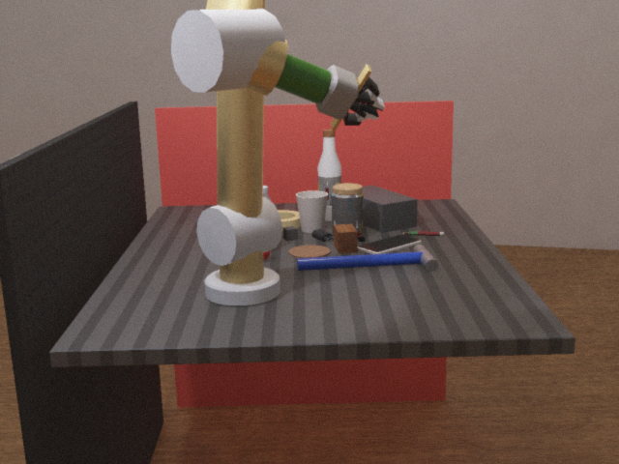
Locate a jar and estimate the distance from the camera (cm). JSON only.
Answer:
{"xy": [348, 206], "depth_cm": 177.2}

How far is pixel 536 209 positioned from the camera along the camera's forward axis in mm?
4042

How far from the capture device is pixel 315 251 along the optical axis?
5.593 feet

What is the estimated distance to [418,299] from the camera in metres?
1.415

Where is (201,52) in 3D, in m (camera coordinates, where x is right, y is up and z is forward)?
(-0.142, 0.237, 1.011)

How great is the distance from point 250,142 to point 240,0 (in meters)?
0.308

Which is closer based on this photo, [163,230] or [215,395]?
[163,230]

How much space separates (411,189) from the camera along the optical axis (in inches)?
90.06

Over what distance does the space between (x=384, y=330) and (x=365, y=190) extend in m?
0.759

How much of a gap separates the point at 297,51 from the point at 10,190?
3.102m

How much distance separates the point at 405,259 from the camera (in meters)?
1.599

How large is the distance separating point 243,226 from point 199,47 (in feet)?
1.393

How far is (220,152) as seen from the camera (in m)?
1.357

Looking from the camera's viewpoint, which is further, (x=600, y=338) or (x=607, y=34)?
(x=607, y=34)

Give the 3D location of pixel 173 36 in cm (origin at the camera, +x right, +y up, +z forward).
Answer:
(-18.5, 26.7, 104.2)

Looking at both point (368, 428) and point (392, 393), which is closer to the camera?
point (368, 428)

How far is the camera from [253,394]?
2.461 metres

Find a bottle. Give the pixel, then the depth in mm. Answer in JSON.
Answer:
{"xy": [329, 169], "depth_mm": 1942}

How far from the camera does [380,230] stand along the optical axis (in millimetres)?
1862
